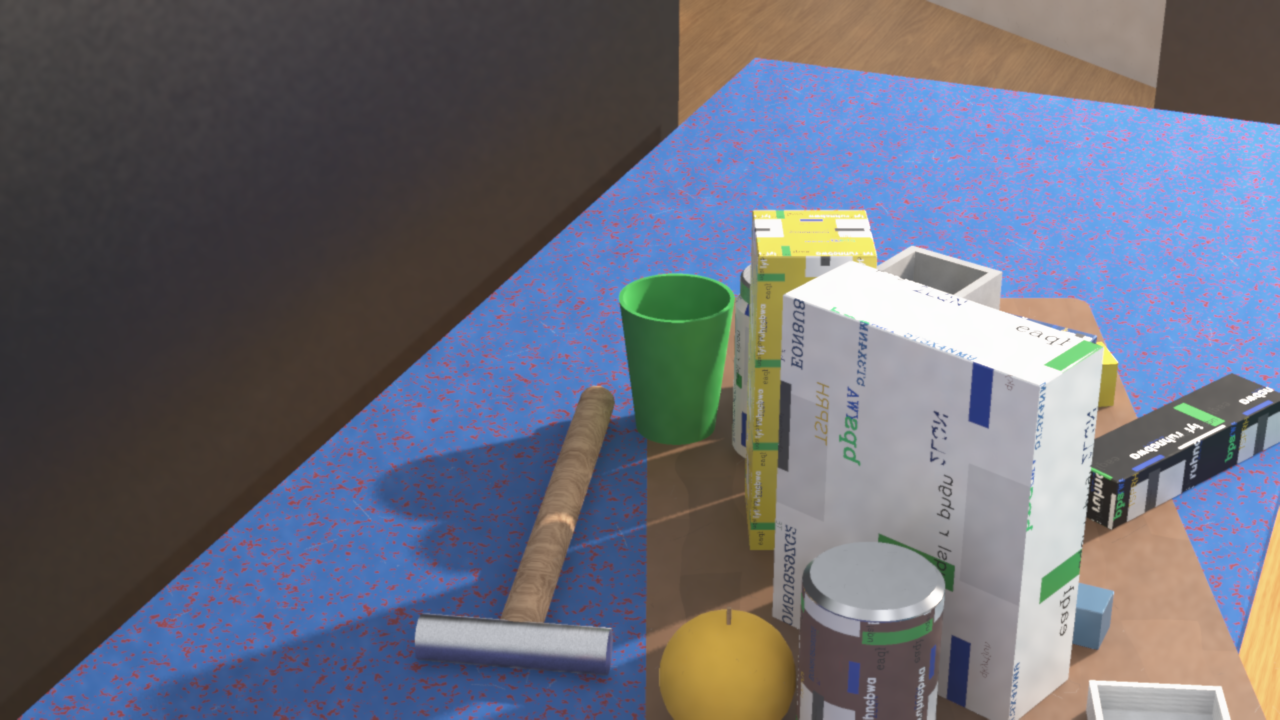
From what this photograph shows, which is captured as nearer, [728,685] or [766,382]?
[728,685]

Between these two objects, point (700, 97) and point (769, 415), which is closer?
point (769, 415)

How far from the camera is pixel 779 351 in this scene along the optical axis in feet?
4.193

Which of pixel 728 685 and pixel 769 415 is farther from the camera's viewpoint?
pixel 769 415

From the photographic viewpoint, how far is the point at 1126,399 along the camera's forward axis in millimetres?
1524

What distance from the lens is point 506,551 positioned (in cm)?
134.0

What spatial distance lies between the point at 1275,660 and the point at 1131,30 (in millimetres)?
2179

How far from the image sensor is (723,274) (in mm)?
1717

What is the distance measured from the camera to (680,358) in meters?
1.425

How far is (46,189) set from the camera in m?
1.272

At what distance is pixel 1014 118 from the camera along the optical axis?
2.041 metres

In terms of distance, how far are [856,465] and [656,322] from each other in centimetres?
26.5

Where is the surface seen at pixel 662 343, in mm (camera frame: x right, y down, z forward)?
(15, -11, 1420)

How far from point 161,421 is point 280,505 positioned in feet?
0.361

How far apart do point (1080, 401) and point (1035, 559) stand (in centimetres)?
8.8

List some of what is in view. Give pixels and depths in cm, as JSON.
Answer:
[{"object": "cup", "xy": [676, 353], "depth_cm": 142.2}, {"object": "hammer", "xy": [537, 575], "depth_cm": 126.8}]

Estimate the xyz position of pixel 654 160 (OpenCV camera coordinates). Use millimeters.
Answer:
(13, -181, 1942)

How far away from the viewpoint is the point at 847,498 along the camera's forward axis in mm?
1198
